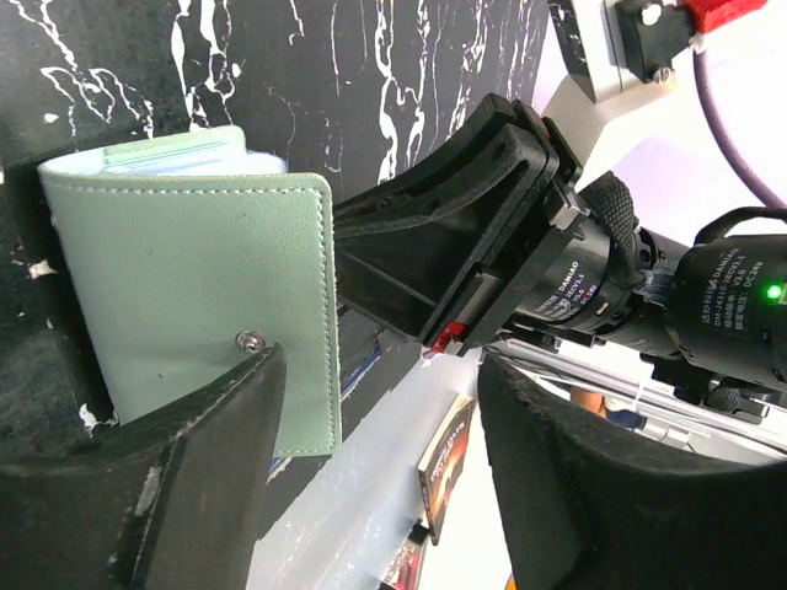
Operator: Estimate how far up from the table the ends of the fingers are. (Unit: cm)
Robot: 9.1 centimeters
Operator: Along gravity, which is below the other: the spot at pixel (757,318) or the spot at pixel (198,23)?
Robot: the spot at pixel (198,23)
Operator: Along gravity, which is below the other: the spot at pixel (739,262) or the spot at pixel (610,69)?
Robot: the spot at pixel (610,69)
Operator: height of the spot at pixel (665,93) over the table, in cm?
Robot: 14.5 centimeters
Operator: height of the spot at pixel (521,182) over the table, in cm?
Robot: 10.9 centimeters
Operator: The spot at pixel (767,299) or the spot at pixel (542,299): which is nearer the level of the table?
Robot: the spot at pixel (542,299)
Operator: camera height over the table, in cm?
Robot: 14.4 centimeters
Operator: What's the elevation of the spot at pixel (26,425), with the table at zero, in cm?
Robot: 0.0 centimeters
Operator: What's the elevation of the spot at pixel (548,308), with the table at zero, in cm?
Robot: 12.7 centimeters
